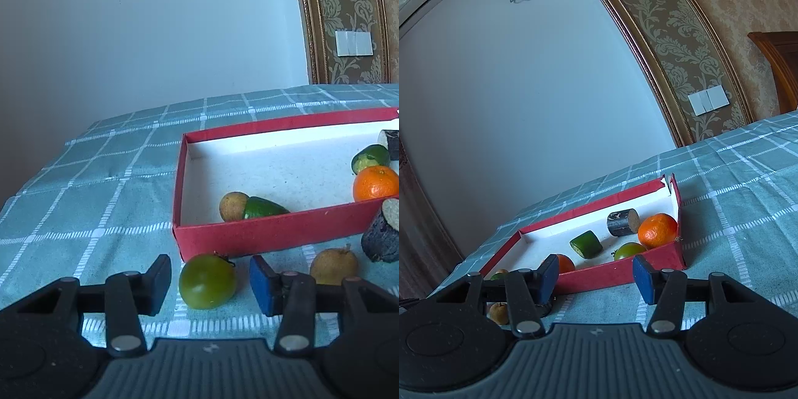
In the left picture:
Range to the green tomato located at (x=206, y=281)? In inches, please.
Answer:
6.1 in
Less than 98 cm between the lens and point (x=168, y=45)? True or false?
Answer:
True
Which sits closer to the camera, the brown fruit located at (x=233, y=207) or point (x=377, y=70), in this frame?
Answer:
The brown fruit located at (x=233, y=207)
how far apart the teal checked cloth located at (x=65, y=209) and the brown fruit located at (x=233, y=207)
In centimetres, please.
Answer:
20.5 cm
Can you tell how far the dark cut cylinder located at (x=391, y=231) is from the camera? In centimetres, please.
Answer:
14.9 cm
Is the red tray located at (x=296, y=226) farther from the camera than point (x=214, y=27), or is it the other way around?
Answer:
Point (x=214, y=27)
